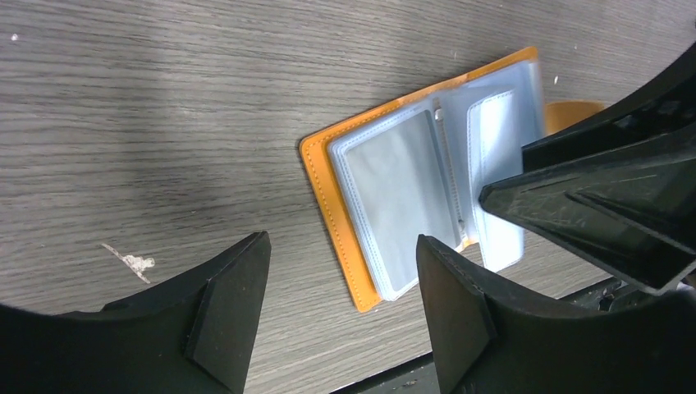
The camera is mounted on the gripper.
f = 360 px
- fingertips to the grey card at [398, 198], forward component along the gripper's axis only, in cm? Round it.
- 4 cm
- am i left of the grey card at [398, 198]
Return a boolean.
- true
